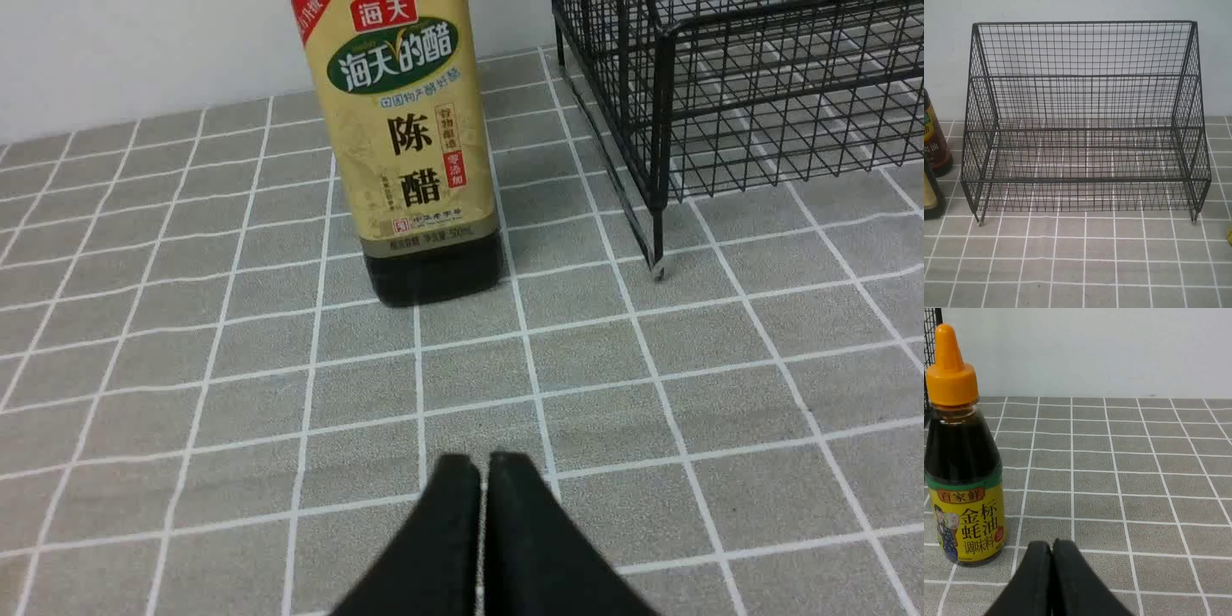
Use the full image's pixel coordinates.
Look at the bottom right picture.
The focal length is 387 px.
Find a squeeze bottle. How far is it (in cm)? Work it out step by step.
Pixel: (964, 470)
Endpoints: (926, 446), (995, 442)
Size in the image = sqrt((995 - 926)^2 + (446 - 442)^2) = 69 px
True size ≈ 4.7 cm
Depth = focal length * true size / size in the image = 387 * 4.7 / 69 = 26.4 cm
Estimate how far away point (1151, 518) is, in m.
0.37
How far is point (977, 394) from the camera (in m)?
0.26
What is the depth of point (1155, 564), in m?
0.32
